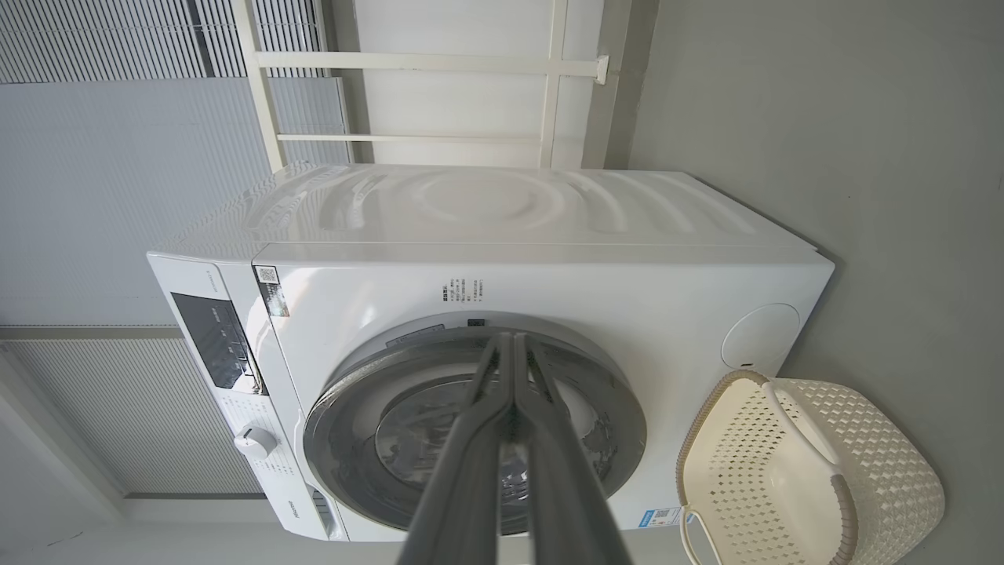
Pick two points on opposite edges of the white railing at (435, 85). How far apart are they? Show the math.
True size ≈ 76.4 cm
Endpoints: (250, 85), (558, 85)
Apparent size = 558 - 250 = 308 px
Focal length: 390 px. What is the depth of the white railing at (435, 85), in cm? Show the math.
Depth = focal length * true size / apparent size = 390 * 76.4 / 308 = 96.7 cm
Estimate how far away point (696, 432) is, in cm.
52.6
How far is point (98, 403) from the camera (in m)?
1.526
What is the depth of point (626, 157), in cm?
103.0
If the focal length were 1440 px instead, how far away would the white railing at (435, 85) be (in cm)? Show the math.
Depth = focal length * true size / apparent size = 1440 * 76.4 / 308 = 357.2 cm
